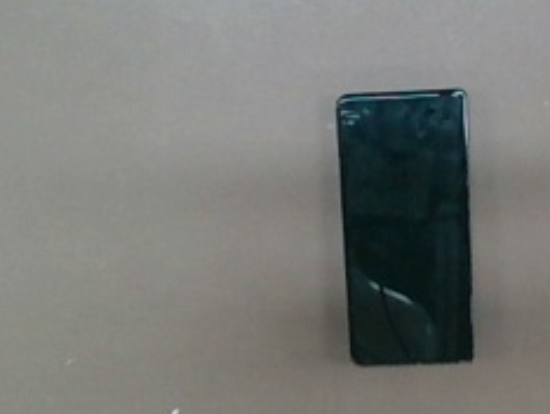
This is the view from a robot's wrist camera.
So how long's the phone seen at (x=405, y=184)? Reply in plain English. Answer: Best guess, 0.158 metres.
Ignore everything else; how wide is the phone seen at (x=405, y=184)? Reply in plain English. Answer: The phone seen at (x=405, y=184): about 0.071 metres.
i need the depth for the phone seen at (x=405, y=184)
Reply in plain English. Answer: About 0.513 metres.
